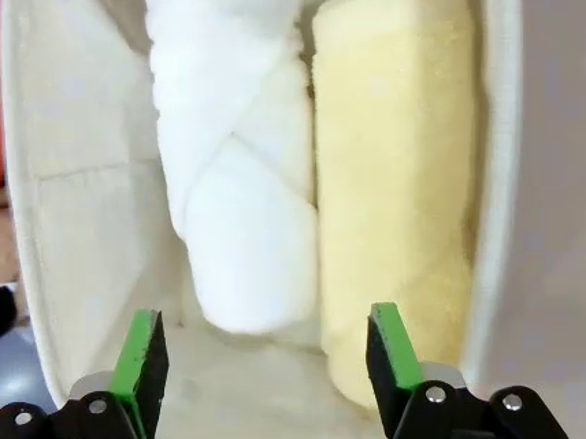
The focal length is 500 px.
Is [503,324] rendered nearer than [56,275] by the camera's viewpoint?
No

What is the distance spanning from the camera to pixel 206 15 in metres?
0.225

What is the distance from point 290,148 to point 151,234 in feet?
0.372

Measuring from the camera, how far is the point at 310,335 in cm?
33.4

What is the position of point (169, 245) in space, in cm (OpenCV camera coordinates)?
(-8.2, 1.8, 32.1)

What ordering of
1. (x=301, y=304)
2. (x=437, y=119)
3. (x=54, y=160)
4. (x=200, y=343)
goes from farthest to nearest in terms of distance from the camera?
(x=200, y=343) > (x=301, y=304) > (x=54, y=160) > (x=437, y=119)

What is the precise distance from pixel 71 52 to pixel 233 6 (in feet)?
0.301

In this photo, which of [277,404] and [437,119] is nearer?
[437,119]

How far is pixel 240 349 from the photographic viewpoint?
0.337 m

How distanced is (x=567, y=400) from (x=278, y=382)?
200mm

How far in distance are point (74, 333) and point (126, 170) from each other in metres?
0.101

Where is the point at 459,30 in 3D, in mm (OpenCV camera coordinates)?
(75, -83, 201)

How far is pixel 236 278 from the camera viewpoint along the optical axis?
262 millimetres

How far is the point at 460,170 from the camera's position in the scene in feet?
0.713

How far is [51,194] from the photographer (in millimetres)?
239

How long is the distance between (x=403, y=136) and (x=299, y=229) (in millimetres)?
78

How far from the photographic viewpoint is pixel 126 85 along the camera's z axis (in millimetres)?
272

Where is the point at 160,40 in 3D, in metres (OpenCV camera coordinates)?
(-0.067, -0.092, 0.236)

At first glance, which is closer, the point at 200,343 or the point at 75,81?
the point at 75,81

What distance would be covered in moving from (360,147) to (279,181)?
0.168 feet

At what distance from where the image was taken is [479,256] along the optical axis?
0.155 m

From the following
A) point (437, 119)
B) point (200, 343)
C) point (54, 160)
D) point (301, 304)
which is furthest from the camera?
point (200, 343)

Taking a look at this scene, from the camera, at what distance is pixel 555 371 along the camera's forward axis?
0.289 meters
